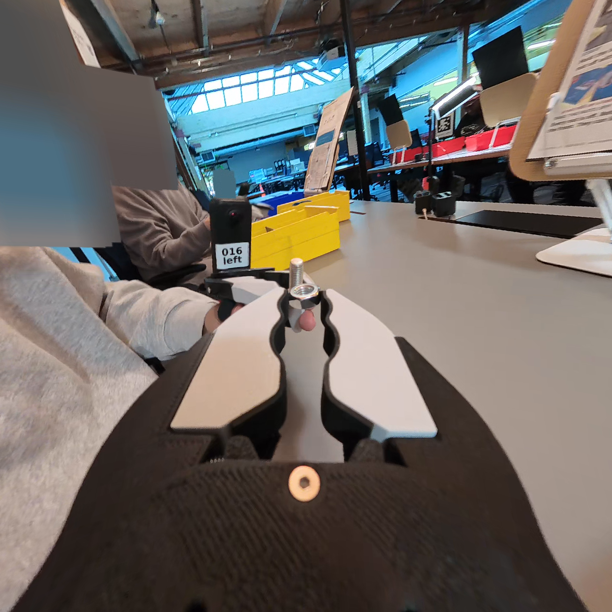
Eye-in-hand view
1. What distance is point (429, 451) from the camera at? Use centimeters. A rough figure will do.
about 6 centimeters
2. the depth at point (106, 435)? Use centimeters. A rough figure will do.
about 25 centimeters
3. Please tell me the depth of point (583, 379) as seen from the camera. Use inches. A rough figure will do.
about 9 inches
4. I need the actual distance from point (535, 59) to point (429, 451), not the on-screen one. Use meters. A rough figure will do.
about 7.14 meters
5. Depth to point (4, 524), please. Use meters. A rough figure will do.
about 0.15 meters
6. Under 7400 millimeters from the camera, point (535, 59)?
yes
